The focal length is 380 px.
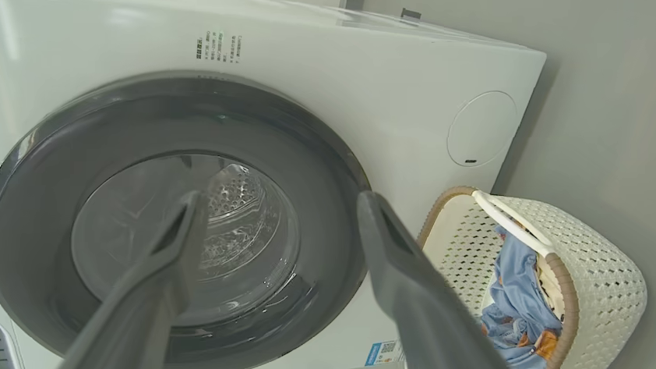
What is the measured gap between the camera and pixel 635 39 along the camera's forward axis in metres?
0.464

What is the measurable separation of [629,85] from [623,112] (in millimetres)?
30

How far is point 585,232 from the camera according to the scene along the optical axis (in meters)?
0.453

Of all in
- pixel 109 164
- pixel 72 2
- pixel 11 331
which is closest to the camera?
pixel 72 2

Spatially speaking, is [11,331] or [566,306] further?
[11,331]

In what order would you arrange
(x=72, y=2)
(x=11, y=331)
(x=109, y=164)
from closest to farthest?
1. (x=72, y=2)
2. (x=109, y=164)
3. (x=11, y=331)

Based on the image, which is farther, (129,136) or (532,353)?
(532,353)

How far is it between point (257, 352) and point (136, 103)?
1.415ft

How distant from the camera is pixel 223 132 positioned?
40.3 centimetres

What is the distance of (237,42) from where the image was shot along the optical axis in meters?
0.397

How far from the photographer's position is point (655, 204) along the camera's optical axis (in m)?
0.445

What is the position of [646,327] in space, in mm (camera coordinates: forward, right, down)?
(449, 342, 155)

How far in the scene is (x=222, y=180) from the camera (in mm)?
499

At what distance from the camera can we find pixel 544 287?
46.6cm

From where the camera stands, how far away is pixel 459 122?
53.6 centimetres

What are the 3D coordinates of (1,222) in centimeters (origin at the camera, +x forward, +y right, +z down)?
(34.9, -34.5, 3.9)

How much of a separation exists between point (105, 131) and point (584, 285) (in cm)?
47.7

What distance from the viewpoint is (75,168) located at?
0.369 m

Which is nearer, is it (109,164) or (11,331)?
(109,164)

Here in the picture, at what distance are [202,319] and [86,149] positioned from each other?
1.093 ft

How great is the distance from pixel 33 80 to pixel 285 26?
10.30 inches

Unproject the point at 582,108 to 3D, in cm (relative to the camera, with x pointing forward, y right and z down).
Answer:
(52.0, 31.1, -9.3)

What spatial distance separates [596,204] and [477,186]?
0.145 meters
